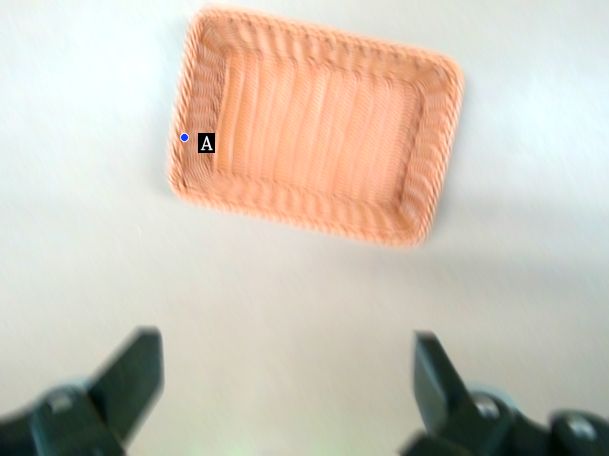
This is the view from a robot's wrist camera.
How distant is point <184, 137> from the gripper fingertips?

43.8 centimeters

